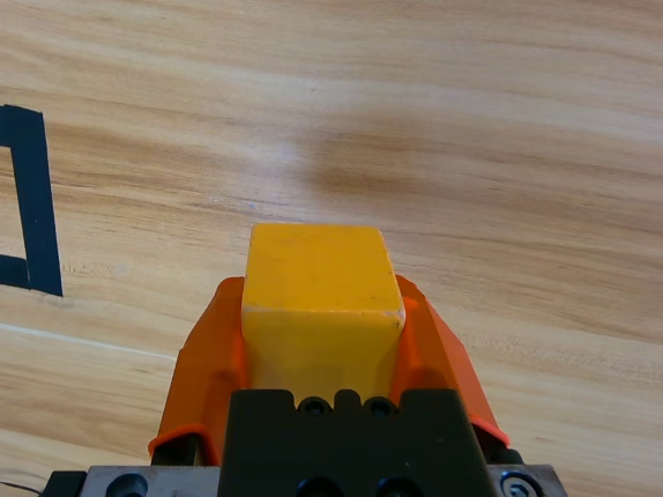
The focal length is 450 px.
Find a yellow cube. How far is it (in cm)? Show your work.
Pixel: (322, 303)
Edge pixels: (243, 313), (404, 313)
Apparent span = 404 - 243 = 161 px
Physical span ≈ 4.1 cm
Distance from the camera = focal length * physical span / apparent span = 450 * 4.1 / 161 = 11.5 cm
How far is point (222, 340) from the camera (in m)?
0.113
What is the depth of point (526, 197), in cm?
20.0
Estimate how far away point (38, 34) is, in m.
0.200
